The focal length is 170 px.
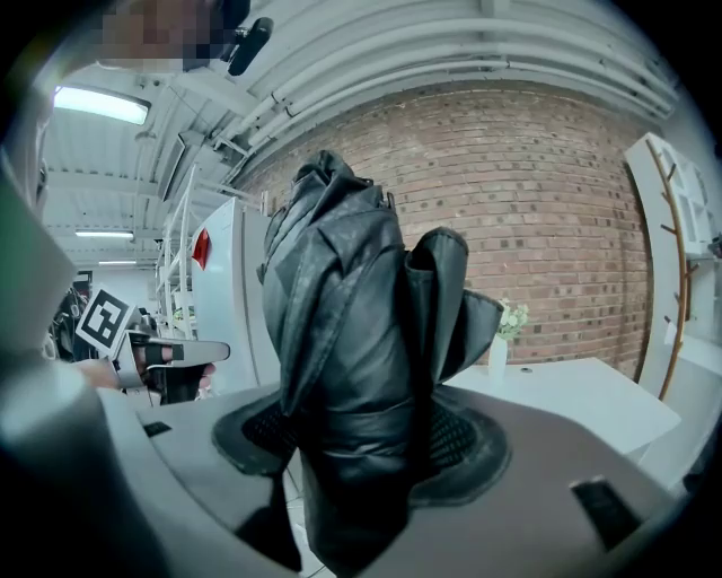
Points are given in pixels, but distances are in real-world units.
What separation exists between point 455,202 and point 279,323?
92.8cm

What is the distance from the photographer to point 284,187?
1.166m

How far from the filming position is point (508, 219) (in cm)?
60.9

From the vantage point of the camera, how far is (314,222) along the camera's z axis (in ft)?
0.251

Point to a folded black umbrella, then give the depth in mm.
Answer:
[350,304], 72 mm

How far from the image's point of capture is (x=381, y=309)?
0.242 feet

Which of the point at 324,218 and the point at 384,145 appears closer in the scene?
the point at 324,218

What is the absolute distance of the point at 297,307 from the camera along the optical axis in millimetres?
69

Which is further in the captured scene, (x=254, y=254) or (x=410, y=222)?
(x=410, y=222)

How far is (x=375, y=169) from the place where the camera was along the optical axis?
33.93 inches

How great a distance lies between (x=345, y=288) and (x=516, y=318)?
70.1 centimetres

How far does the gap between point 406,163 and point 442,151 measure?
0.207 metres

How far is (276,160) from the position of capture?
1.212m

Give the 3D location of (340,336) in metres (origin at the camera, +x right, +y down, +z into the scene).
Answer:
(-0.009, 0.019, 0.072)

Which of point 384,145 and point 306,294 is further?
point 384,145

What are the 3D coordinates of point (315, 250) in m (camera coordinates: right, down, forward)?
(-0.019, -0.019, 0.071)

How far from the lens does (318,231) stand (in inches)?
2.91
